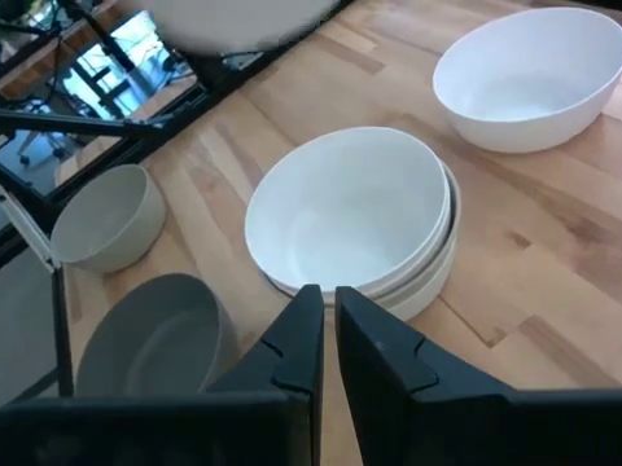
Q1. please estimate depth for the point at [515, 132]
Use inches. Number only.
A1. 14.6

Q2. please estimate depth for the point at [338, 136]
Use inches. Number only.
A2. 13.7

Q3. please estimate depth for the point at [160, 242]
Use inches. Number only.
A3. 21.5

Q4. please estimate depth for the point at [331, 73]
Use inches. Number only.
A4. 24.2

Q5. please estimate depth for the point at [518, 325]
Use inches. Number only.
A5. 12.5

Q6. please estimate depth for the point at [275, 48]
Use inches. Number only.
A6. 27.8

